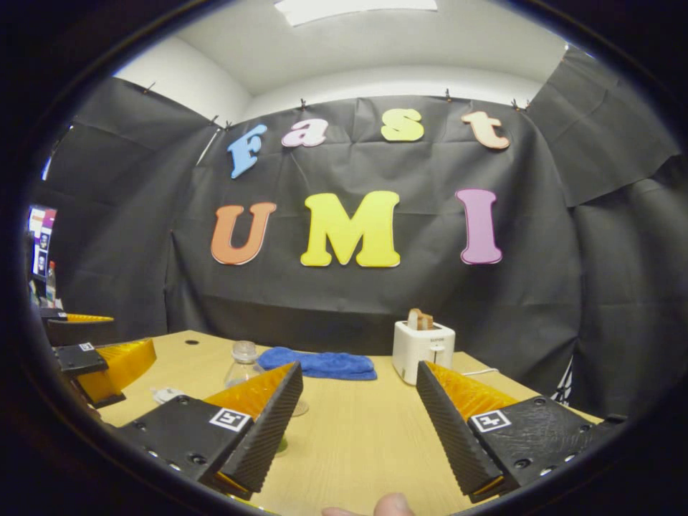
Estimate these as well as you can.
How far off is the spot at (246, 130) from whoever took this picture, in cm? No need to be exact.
That's 110 cm.
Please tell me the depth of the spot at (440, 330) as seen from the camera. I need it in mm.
I'd estimate 448 mm.
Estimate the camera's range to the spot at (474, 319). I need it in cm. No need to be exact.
Approximately 57 cm.
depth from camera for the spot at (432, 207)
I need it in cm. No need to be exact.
Depth: 67 cm.
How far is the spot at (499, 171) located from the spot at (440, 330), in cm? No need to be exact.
Close to 65 cm.
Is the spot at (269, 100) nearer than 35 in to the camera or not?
no
